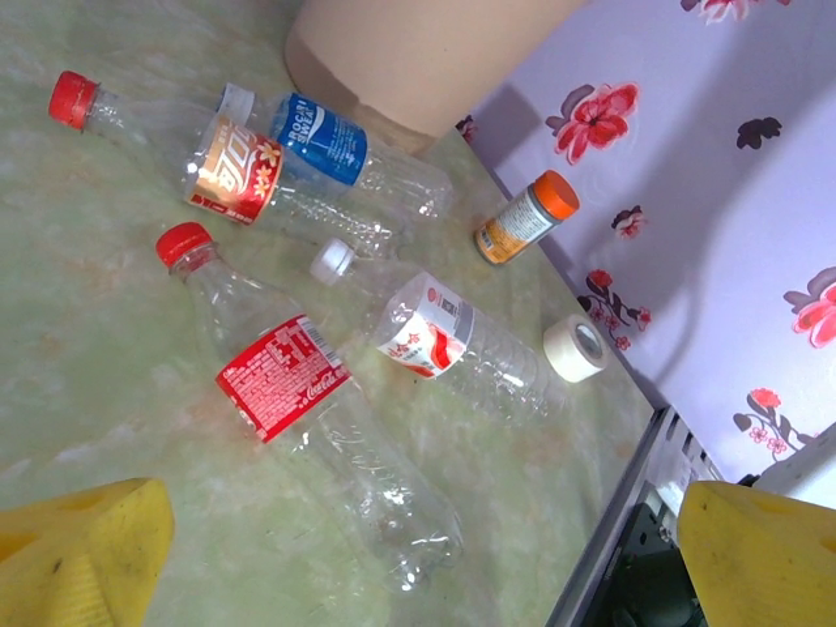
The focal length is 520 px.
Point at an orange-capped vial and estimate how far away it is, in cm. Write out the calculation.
Location: (525, 220)
Edge pixels: (482, 256), (570, 184)
Span in pixels = √((570 − 482)² + (256 − 184)²) = 114 px
Physical span ≈ 11.8 cm
Distance = focal length × physical span ÷ span in pixels = 520 × 11.8 ÷ 114 = 53.8 cm
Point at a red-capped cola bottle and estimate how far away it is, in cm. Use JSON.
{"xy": [307, 405], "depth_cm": 26.7}
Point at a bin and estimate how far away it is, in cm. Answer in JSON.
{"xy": [418, 52], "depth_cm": 44.2}
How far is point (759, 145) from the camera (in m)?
0.568
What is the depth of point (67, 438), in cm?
24.0
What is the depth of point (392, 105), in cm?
48.4
